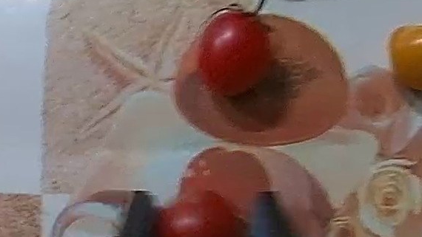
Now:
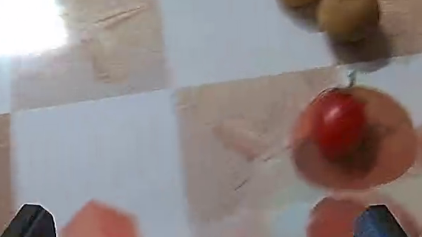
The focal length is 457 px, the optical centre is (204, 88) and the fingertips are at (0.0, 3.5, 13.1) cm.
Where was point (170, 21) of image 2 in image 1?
out of view
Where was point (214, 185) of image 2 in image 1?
[76, 113]
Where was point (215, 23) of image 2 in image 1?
out of view
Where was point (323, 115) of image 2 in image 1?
[213, 39]
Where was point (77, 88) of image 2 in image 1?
out of view
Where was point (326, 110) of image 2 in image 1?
[218, 33]
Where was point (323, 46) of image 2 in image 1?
out of view
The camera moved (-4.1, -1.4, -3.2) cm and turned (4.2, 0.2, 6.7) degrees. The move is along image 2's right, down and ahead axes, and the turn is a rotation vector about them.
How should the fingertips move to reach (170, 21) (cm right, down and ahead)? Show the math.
Same point in image 1: out of view, so can't triangulate
Depth ≈ 18.4 cm
Right of the camera = (x - centre x) * depth / focal length = (170 - 204) * 18.4 / 457 = -1.4 cm
Down from the camera = (y - centre y) * depth / focal length = (21 - 88) * 18.4 / 457 = -2.7 cm
From the fingertips = (right, down, depth) - fingertips = (-1.4, -2.7, 18.4) - (0.0, 3.5, 13.1) = (-1.4, -6.2, 5.3) cm
Would the fingertips close on that exact spot? no
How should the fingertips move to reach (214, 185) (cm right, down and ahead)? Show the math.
Same point in image 1: (76, 113)
Lens distortion: small
Corrected for the turn = (76, 113) rotated by (-4.2, -0.2, -6.7) degrees = (79, 162)
Disparity in x = 79 - 214 = -135 px
Pixels from centre = 79 - 204 = -125 px
Depth = (focal length * move right - pixels from centre * move ahead) / disparity = (457 * (-4.1) - (-125) * (-3.2)) / (-135) = (-1873.7 - 400) / (-135) = -2273.7 / (-135) = 16.8 cm
Right of the camera = (x - centre x) * depth / focal length = (214 - 204) * 16.8 / 457 = 0.4 cm
Down from the camera = (y - centre y) * depth / focal length = (185 - 88) * 16.8 / 457 = 3.6 cm
From the fingertips = (right, down, depth) - fingertips = (0.4, 3.6, 16.8) - (0.0, 3.5, 13.1) = (0.4, 0.1, 3.7) cm
Would the fingertips close on that exact spot? no
